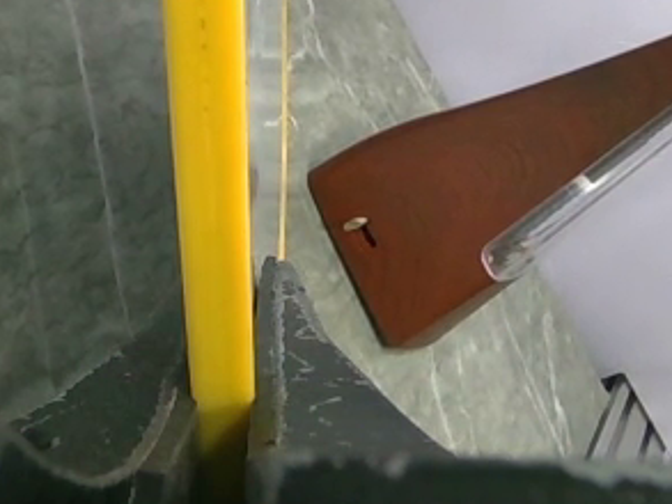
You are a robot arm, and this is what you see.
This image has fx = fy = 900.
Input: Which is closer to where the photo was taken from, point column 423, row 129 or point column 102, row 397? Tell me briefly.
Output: Point column 102, row 397, it seems.
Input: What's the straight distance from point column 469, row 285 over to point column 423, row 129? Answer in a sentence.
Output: My estimate is 0.081 m.
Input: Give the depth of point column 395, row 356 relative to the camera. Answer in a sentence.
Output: It's roughly 0.481 m from the lens.
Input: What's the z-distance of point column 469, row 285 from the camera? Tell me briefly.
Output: Somewhere near 0.446 m.
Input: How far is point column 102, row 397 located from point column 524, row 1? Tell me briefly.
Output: 0.692 m or so.
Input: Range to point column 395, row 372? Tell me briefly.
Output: Somewhere near 0.474 m.
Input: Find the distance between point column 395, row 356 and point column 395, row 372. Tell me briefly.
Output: Just about 0.010 m.
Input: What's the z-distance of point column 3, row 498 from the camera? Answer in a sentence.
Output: Its depth is about 0.037 m.
